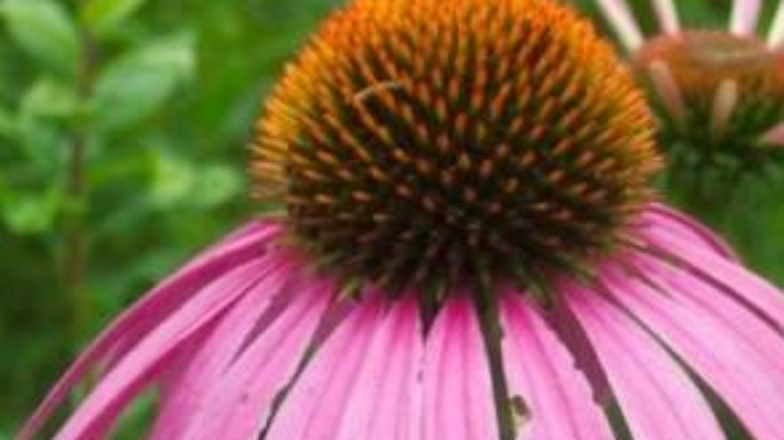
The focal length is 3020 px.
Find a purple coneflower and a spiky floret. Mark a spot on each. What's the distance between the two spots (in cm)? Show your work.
Purple coneflower: at (444, 350), depth: about 25.3 cm
Spiky floret: at (457, 137), depth: about 27.0 cm
Difference in the image plane: about 2.0 cm
Depth difference = 27.0 - 25.3 = 1.7 cm
Total distance = sqrt(difference in the image plane^2 + depth difference^2) = sqrt(2.0^2 + 1.7^2) = 2.6 cm
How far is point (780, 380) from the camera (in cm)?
25.5
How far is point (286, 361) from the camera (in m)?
0.256
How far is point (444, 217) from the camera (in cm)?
26.6
